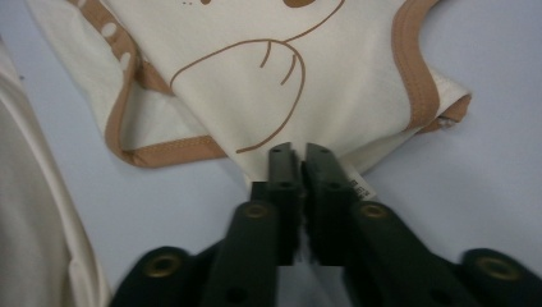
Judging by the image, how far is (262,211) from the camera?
0.242 ft

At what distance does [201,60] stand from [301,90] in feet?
0.18

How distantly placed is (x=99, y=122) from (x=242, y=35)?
0.264 feet

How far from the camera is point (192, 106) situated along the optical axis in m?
0.12

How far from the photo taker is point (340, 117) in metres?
0.10

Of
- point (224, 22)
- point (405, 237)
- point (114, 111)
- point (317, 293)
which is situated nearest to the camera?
point (405, 237)

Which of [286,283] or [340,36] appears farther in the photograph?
[340,36]

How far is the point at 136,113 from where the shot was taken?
0.13 m

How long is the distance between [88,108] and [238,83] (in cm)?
7.9

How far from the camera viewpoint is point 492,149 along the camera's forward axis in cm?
11.5

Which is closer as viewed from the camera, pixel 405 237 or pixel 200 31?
pixel 405 237

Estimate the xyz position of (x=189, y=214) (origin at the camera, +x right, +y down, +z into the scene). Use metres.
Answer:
(-0.032, 0.024, 0.113)

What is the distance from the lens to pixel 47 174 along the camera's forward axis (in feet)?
0.53

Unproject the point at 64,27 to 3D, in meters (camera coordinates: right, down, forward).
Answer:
(-0.114, -0.070, 0.153)

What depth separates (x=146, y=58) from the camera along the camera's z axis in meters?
0.14

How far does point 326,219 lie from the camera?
0.08m

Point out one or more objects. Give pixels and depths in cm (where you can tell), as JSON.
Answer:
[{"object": "fabric", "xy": [292, 127], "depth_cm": 10.1}, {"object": "small label", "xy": [359, 186]}]

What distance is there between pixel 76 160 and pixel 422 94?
0.15 meters
